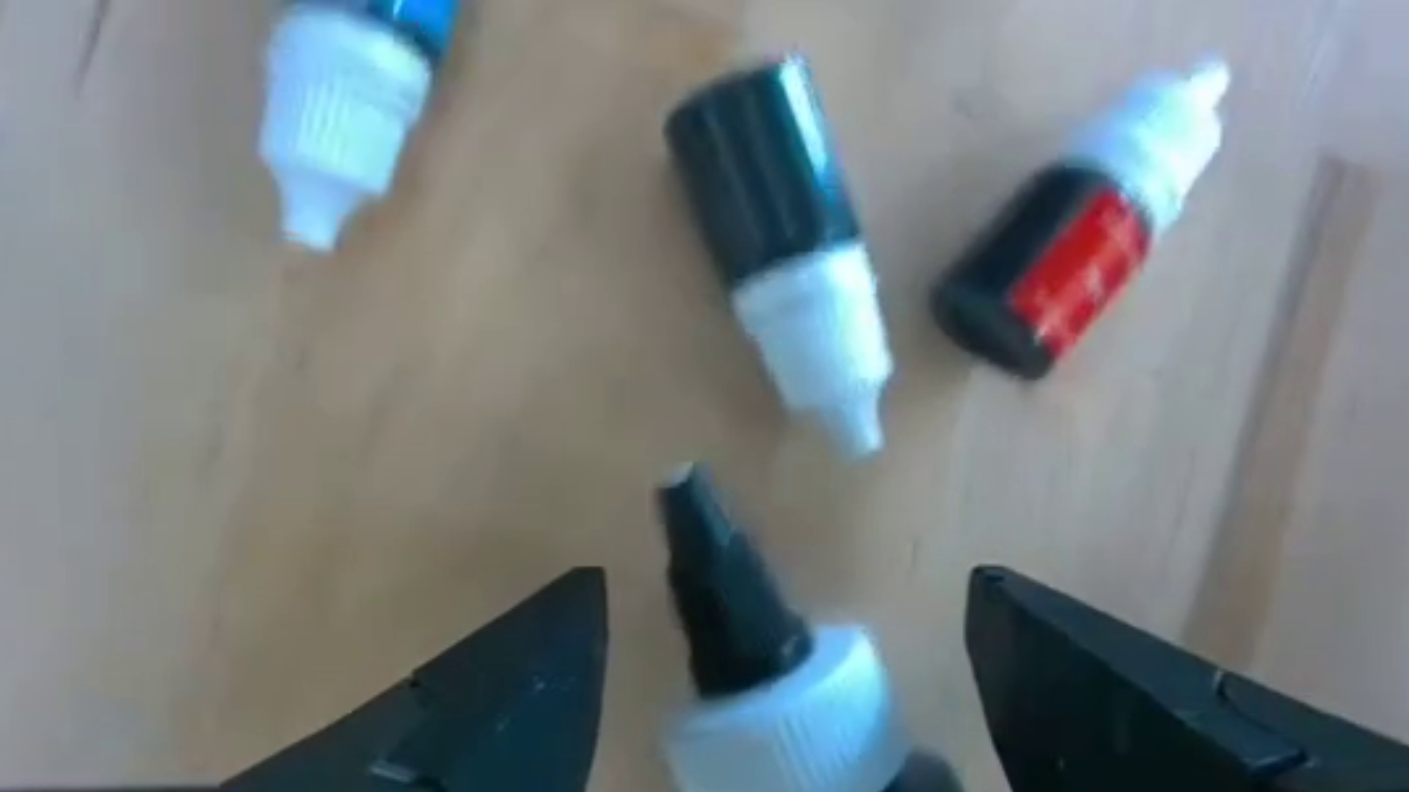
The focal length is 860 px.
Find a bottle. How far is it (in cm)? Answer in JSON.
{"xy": [1040, 274], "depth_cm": 10.4}
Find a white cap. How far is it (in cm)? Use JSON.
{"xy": [347, 69], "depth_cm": 9.5}
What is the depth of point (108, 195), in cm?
10.7
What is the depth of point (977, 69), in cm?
12.1
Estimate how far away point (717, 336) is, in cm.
11.7
